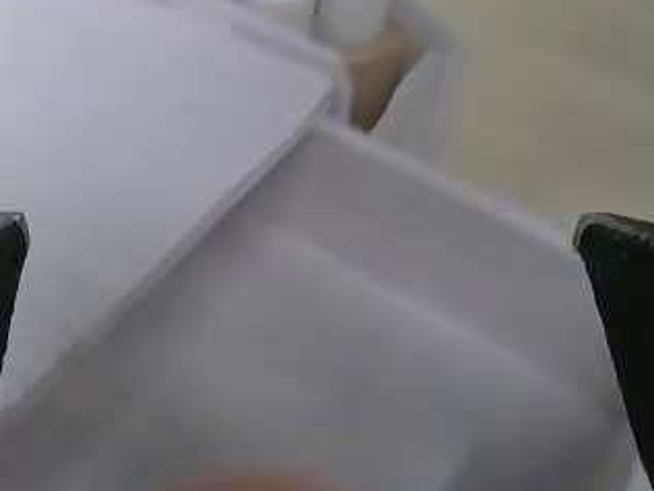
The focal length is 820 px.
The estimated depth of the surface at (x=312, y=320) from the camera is 0.211 metres.
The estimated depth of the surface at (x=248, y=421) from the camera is 0.193 metres.
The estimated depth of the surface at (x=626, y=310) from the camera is 0.094 metres.
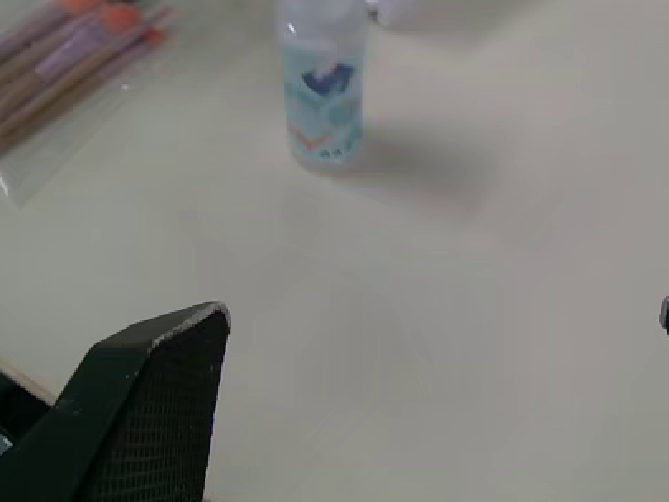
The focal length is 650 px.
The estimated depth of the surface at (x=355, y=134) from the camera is 0.273 metres.
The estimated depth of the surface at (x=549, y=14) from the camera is 0.337 metres.
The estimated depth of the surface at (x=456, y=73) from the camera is 0.318 metres.
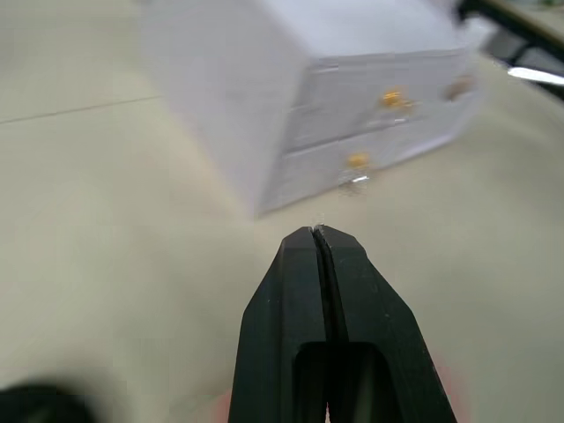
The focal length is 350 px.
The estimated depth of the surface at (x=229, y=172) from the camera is 0.250 metres.
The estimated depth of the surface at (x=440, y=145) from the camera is 0.387 metres.
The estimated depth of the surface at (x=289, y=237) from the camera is 0.086 metres.
